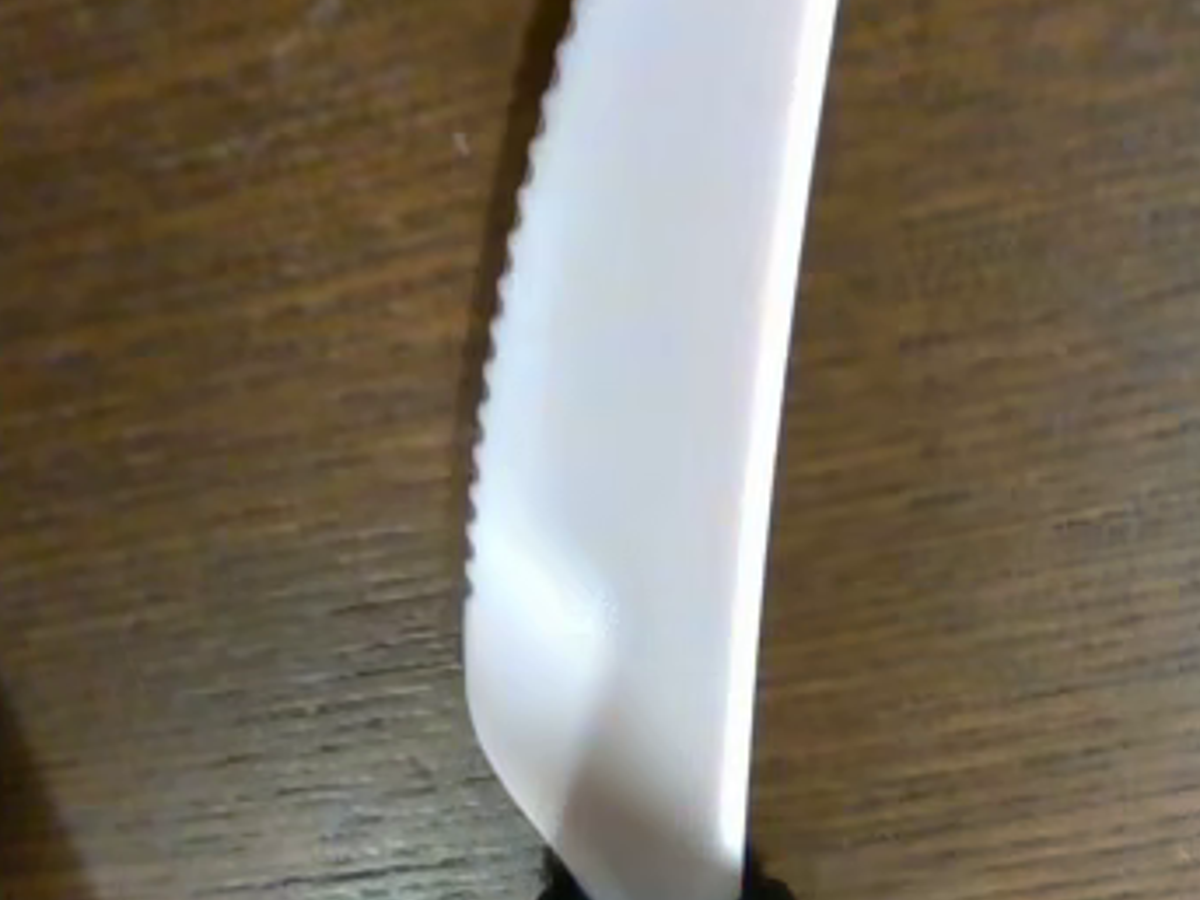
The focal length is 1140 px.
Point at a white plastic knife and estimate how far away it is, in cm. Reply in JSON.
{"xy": [641, 334], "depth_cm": 7.6}
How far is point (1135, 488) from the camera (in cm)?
8.0
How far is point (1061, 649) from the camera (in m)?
0.086
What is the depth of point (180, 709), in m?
0.092
